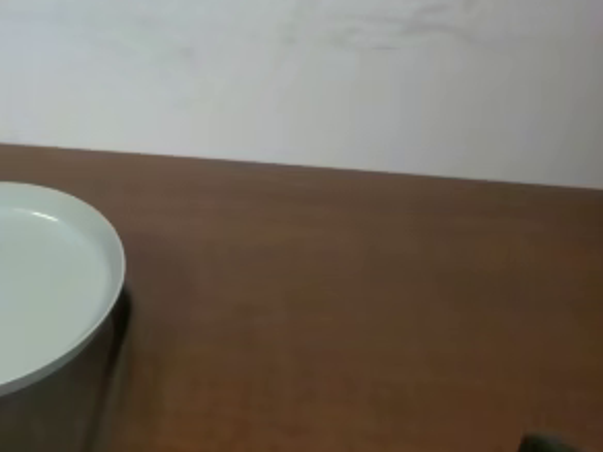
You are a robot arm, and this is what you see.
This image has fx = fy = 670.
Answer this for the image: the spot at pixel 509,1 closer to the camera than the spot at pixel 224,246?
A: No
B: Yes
A
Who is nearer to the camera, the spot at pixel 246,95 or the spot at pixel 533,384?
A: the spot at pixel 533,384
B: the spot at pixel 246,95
A
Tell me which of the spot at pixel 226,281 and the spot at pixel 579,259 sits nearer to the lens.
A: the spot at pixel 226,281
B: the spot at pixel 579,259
A
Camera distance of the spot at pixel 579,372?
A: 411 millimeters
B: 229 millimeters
A
